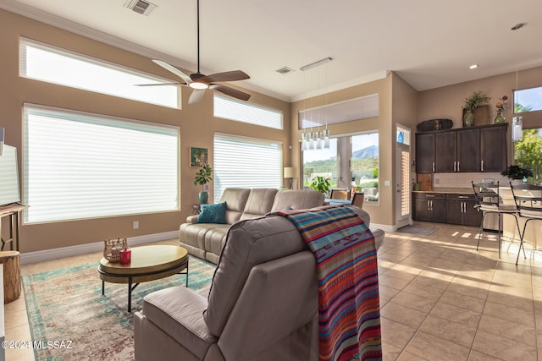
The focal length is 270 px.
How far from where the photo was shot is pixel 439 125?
6973 mm

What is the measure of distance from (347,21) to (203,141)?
3.59m

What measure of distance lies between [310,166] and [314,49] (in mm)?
3586

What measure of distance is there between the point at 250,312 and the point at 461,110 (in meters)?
7.90

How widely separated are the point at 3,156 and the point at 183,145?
9.11 ft

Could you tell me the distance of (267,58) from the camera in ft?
17.8

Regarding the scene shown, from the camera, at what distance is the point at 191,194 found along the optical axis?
18.6 ft

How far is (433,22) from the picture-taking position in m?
4.17

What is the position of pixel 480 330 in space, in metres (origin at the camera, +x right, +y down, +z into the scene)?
(1.69, 1.21, 2.14)

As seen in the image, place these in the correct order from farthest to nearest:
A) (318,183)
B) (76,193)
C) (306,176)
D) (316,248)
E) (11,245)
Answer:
(306,176), (318,183), (76,193), (11,245), (316,248)

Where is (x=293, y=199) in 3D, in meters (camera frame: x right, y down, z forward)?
(0.31, 0.27, 3.63)

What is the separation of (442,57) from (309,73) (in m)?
2.70

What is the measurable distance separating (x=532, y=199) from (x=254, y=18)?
4.57 metres

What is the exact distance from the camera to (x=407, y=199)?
6828mm

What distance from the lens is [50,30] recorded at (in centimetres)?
406

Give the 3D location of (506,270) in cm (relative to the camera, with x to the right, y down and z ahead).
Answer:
(307, 118, 346)

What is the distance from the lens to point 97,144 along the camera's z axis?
4.53 m

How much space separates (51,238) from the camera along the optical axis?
13.3ft

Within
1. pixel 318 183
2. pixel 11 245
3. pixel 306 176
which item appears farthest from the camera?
pixel 306 176

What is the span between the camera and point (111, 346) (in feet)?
6.35

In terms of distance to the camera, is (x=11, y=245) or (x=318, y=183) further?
(x=318, y=183)

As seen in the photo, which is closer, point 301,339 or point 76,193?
point 301,339

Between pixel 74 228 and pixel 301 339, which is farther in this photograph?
pixel 74 228
